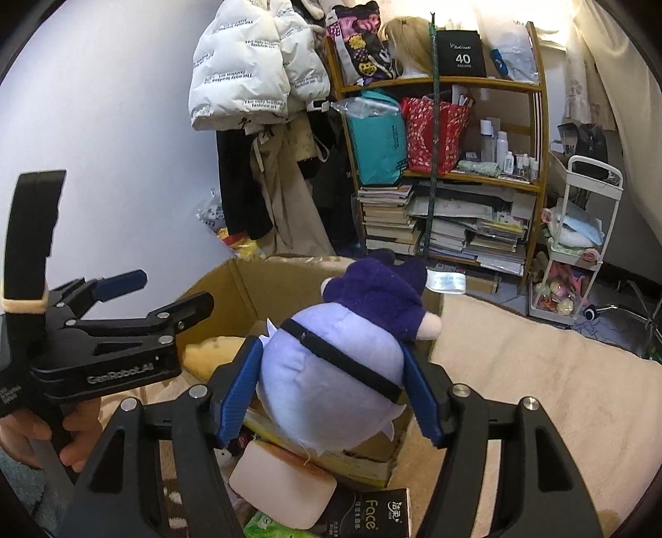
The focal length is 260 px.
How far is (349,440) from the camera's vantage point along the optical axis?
9.4cm

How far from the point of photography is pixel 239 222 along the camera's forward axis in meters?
0.949

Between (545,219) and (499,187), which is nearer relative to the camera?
(545,219)

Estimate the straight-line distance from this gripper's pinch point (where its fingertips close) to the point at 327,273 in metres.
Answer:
0.115

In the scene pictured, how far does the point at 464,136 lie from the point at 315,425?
0.904 m

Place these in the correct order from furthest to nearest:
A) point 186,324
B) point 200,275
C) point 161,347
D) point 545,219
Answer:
point 200,275 → point 545,219 → point 186,324 → point 161,347

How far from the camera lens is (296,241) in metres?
1.087

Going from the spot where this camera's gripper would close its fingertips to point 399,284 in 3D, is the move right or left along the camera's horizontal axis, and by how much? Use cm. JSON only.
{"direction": "right", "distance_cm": 2.9}

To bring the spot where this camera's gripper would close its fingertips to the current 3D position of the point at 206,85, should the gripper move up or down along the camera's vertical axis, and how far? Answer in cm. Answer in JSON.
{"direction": "up", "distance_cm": 54.1}

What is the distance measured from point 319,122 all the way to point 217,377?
104.4cm

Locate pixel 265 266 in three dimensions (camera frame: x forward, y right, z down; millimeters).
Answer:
(273, -70, -9)

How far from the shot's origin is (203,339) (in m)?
0.266

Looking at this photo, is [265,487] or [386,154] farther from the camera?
[386,154]

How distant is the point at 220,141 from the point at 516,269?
3.869 feet

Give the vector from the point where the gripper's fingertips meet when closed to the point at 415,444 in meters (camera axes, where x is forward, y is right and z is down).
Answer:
(0.054, 0.076, 0.116)

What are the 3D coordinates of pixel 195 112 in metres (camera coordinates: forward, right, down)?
(0.508, -0.355, -0.431)

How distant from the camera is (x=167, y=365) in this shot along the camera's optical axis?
10.1 cm

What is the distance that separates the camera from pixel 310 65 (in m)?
0.592

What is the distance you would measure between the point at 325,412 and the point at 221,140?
3.175 feet

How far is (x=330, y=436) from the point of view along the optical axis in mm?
93

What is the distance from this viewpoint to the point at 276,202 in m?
0.970

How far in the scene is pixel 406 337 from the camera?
0.105 m

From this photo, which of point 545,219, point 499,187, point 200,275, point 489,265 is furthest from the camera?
point 200,275

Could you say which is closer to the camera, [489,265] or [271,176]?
[489,265]

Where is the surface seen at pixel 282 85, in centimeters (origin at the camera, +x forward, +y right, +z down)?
(55.6, -13.0, -52.5)

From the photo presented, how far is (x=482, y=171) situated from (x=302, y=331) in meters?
0.828

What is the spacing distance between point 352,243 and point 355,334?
1.042 metres
